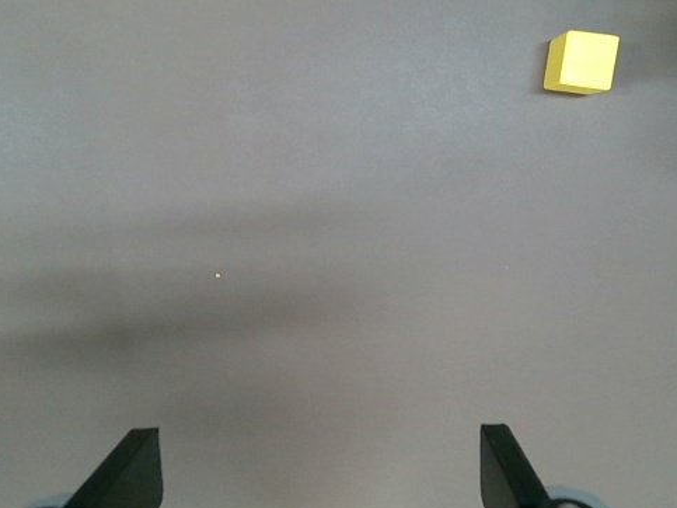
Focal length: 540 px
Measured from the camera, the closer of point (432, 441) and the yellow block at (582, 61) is the yellow block at (582, 61).
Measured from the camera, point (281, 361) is 617 millimetres away.
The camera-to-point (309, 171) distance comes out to 572 millimetres.
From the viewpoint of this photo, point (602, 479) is 630 millimetres away.
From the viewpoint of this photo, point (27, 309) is 618 millimetres away.
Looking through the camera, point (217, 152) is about 572 millimetres away.
